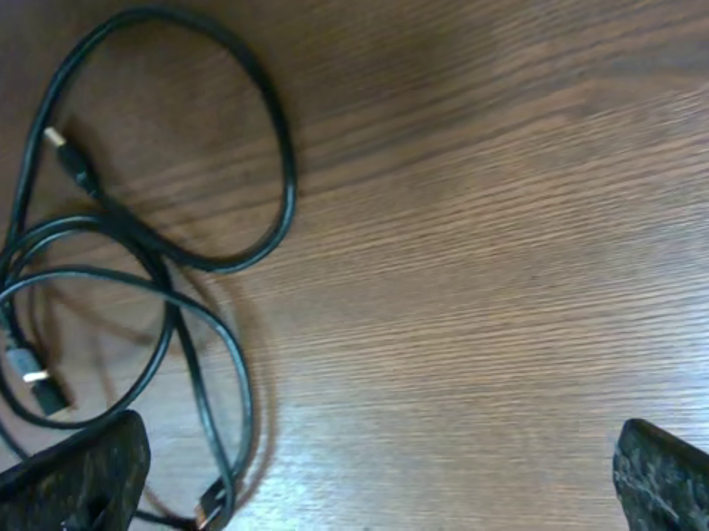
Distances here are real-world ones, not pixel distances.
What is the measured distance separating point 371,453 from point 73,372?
20.0 centimetres

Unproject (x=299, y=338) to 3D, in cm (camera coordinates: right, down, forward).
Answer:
(-2.6, 3.5, 23.3)

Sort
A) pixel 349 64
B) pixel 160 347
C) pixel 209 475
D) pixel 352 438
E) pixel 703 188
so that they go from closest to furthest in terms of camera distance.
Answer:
pixel 703 188
pixel 349 64
pixel 352 438
pixel 160 347
pixel 209 475

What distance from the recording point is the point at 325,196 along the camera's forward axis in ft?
0.68

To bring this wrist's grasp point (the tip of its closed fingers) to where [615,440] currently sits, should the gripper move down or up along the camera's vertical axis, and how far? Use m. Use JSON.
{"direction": "down", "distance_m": 0.036}

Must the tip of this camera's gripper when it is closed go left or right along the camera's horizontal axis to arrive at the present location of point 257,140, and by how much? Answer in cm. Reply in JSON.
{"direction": "left", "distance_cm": 4.8}

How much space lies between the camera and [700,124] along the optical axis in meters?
0.15

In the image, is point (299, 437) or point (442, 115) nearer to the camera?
point (442, 115)

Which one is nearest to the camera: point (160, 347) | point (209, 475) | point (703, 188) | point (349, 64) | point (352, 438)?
point (703, 188)

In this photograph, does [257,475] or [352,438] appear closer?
[352,438]

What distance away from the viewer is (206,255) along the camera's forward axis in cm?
24.3

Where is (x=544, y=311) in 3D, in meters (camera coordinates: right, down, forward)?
(0.074, 0.018, 0.183)

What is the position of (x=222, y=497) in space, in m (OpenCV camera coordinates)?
(-0.075, 0.134, 0.279)

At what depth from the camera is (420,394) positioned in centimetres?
21.5

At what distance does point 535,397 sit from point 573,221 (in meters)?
0.07

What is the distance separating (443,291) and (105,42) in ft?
0.65

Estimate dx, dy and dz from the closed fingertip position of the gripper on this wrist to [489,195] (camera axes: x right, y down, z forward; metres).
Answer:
(0.046, -0.062, 0.086)

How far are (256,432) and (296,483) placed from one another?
0.03m

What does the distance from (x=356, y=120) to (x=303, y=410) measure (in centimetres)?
14.4

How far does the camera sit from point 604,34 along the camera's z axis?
0.499 ft

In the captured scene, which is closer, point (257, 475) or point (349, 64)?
point (349, 64)

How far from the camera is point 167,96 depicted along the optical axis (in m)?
0.23

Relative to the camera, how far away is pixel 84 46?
0.24m

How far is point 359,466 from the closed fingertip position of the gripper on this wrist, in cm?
15.9

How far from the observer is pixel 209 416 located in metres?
0.27

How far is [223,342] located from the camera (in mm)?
253

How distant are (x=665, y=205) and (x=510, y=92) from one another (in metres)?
0.07
